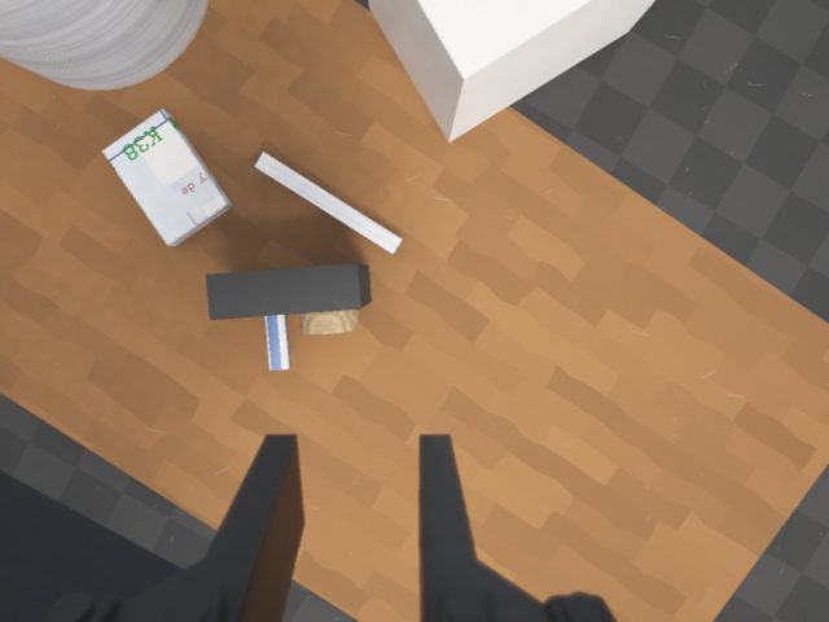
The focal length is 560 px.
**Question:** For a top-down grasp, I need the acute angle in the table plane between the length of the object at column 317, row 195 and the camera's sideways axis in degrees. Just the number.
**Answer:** 32

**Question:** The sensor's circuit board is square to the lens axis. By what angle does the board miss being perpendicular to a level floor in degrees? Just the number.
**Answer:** 86

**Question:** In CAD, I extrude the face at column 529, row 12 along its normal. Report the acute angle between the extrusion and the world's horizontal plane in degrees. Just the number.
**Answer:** 90

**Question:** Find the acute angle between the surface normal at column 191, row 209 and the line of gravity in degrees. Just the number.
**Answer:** 0

